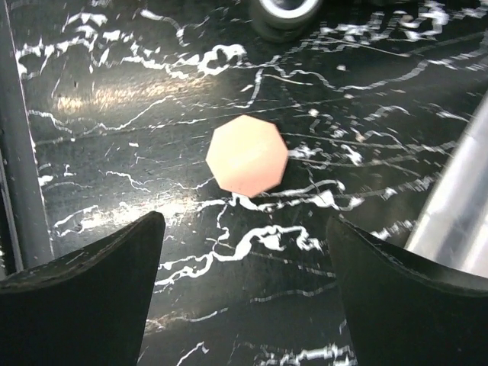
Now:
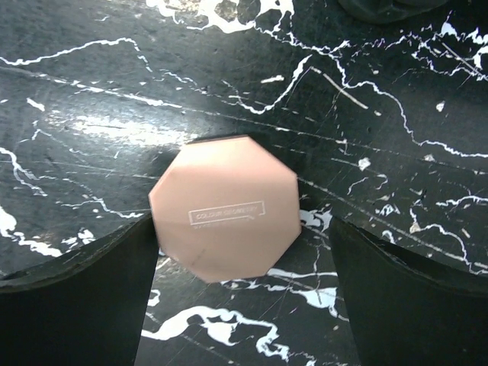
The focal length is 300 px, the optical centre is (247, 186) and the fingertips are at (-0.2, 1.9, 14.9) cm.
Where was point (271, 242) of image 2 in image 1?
[275, 162]
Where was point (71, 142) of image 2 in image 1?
[156, 158]
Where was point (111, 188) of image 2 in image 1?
[183, 175]
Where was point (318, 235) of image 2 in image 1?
[305, 161]
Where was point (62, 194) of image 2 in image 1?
[158, 187]
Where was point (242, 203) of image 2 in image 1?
[252, 146]
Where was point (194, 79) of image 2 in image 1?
[207, 102]
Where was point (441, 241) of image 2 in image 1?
[381, 140]
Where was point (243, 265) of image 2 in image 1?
[266, 181]
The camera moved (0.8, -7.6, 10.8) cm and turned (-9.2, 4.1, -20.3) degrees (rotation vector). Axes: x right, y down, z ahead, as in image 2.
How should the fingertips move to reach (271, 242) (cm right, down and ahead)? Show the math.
Same point in image 1: (275, 162)
Lens distortion: small
Without the rotation = (275, 162) rotated by (9.2, -4.1, 20.3) degrees = (270, 121)
Parallax in y = 121 - 242 = -121 px
Pixels from centre = 121 - 186 = -65 px
Depth = (focal length · move down - pixels from centre · move ahead) / parallax = (300 · (-7.6) - (-65) · 10.8) / (-121) = (-2280 - (-702)) / (-121) = -1578 / (-121) = 13.0 cm
Right of the camera = (x - centre x) · depth / focal length = (271 - 247) · 13.0 / 300 = 1.0 cm
Down from the camera = (y - centre y) · depth / focal length = (242 - 186) · 13.0 / 300 = 2.4 cm
From the fingertips = (right, down, depth) - fingertips = (1.0, 2.4, 13.0) - (-0.2, 1.9, 14.9) = (1.2, 0.5, -1.9) cm
Between the fingers? maybe
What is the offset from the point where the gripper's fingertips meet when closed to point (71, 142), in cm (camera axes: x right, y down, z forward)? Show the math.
Same point in image 1: (156, 158)
Lens distortion: small
Without the rotation = (156, 158) rotated by (9.2, -4.1, 20.3) degrees = (154, 72)
Parallax in x = 154 - 71 = 83 px
Pixels from centre = 154 - 247 = -93 px
Depth = (focal length · move right - pixels from centre · move ahead) / parallax = (300 · 0.8 - (-93) · 10.8) / 83 = (240 - (-1004.4)) / 83 = 1244.4 / 83 = 15.0 cm
Right of the camera = (x - centre x) · depth / focal length = (71 - 247) · 15.0 / 300 = -8.8 cm
Down from the camera = (y - centre y) · depth / focal length = (142 - 186) · 15.0 / 300 = -2.2 cm
From the fingertips = (right, down, depth) - fingertips = (-8.8, -2.2, 15.0) - (-0.2, 1.9, 14.9) = (-8.6, -4.1, 0.1) cm
Between the fingers? no
